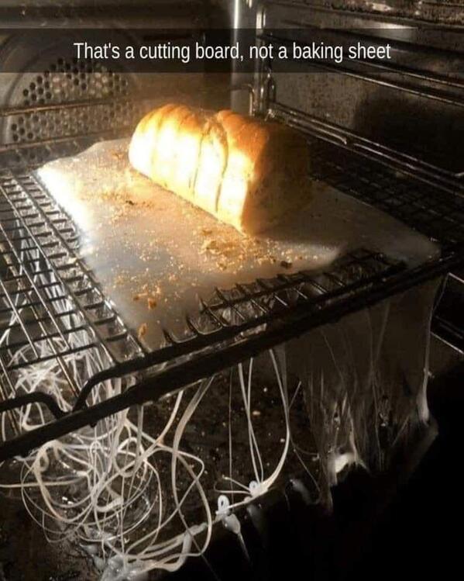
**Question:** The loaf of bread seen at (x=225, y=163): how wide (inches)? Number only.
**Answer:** 4

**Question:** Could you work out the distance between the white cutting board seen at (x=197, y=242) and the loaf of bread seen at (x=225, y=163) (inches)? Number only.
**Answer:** 3

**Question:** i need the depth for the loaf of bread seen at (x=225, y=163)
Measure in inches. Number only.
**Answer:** 34

